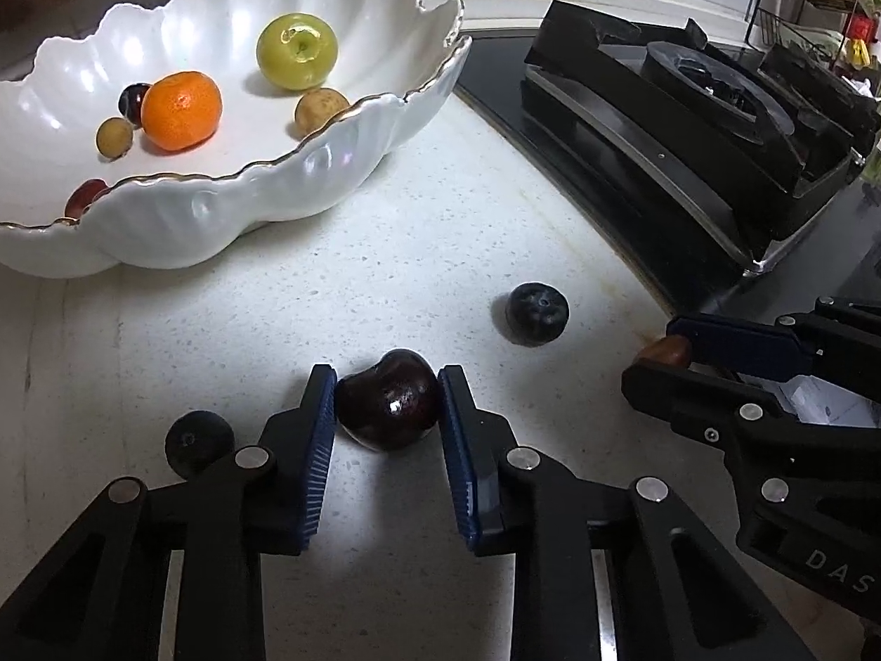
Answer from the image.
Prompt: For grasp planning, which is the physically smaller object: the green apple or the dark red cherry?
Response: The dark red cherry

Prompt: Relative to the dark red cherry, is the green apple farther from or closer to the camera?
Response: Farther

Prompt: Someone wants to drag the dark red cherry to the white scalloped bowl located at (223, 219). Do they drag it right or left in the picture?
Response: Left

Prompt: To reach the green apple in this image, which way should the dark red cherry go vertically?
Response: Up

